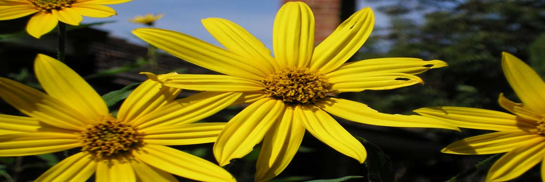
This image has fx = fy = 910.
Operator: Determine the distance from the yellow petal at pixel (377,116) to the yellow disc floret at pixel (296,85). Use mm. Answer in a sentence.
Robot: Between the yellow petal at pixel (377,116) and the yellow disc floret at pixel (296,85), the distance is 28 millimeters.
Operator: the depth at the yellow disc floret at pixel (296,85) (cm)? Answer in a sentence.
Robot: The distance from the camera to the yellow disc floret at pixel (296,85) is 25.0 centimeters.
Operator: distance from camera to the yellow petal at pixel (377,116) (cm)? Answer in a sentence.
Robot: The camera sees the yellow petal at pixel (377,116) at a depth of 23.3 centimeters.
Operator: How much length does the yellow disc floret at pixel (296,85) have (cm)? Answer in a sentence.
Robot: Tip to tip, the yellow disc floret at pixel (296,85) measures about 1.9 centimeters.
